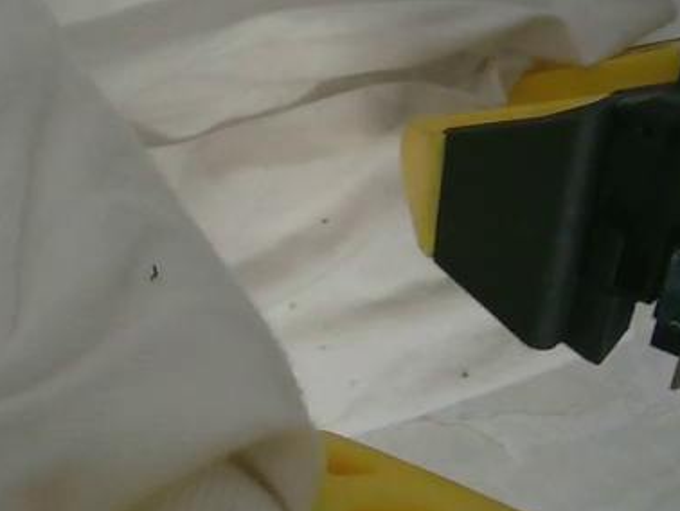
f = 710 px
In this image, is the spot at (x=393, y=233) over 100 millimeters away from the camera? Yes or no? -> yes
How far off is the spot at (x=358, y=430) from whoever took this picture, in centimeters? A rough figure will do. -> around 27 centimeters
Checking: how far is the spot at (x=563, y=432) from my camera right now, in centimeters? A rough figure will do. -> around 32 centimeters
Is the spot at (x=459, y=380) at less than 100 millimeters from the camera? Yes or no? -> no
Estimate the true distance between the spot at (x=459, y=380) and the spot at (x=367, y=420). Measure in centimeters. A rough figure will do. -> around 4 centimeters
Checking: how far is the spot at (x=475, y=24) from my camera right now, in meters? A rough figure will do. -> around 0.22 meters
